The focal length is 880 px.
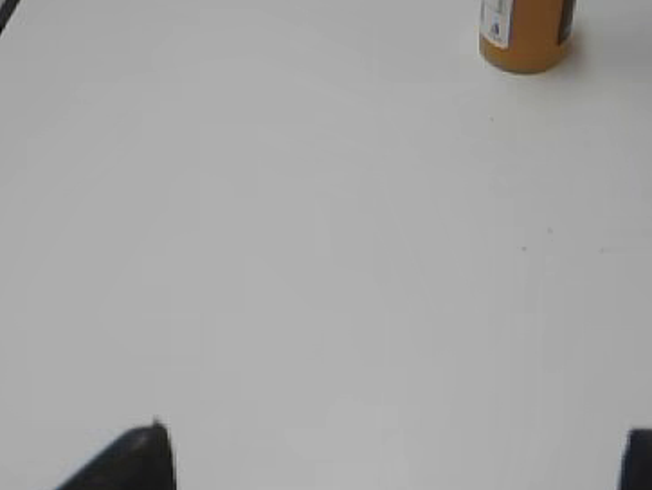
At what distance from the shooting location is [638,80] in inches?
18.86

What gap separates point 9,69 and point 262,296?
22.4cm

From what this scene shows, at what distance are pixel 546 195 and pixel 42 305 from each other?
24.2 cm

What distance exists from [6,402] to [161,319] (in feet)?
0.230

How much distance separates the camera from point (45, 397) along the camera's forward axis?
14.70 inches

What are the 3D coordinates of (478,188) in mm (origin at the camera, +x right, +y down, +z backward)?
(75, -28, -435)

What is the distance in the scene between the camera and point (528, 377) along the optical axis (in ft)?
1.192

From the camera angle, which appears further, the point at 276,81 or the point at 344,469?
the point at 276,81

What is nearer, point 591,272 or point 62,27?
point 591,272

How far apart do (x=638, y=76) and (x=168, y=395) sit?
0.305 m

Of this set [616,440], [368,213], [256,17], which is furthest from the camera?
[256,17]

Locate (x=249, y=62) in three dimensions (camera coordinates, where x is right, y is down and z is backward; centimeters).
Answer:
(-4.3, -10.4, -50.8)

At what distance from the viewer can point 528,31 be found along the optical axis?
0.467 m

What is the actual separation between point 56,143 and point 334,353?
0.655ft

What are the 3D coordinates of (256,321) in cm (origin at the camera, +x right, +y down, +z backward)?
(-3.0, 3.4, -39.1)

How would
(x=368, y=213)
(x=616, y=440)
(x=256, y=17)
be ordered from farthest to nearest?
1. (x=256, y=17)
2. (x=368, y=213)
3. (x=616, y=440)

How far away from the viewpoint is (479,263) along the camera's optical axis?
40.4cm

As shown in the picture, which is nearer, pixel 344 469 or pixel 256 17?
pixel 344 469

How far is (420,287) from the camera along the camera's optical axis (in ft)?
1.304

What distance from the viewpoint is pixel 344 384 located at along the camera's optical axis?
1.203ft

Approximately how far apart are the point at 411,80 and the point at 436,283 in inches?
5.64

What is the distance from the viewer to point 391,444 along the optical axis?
34.8cm

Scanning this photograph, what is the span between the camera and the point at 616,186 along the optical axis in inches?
16.92
